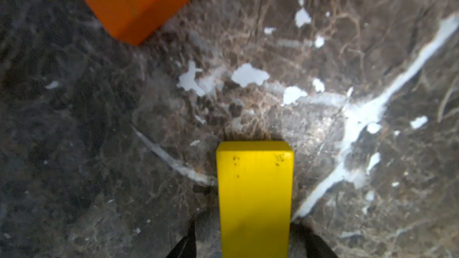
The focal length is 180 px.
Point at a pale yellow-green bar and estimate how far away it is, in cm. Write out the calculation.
Location: (255, 165)
Edge pixels: (221, 224), (289, 224)
Span in pixels = 289 − 221 = 68 px
Real span ≈ 2.9 cm
Depth = focal length × real span ÷ span in pixels = 180 × 2.9 ÷ 68 = 7.7 cm
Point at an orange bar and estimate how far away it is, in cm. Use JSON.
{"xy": [132, 9], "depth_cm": 5.7}
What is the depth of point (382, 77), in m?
0.075
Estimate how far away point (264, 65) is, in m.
0.074
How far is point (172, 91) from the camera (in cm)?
7.6
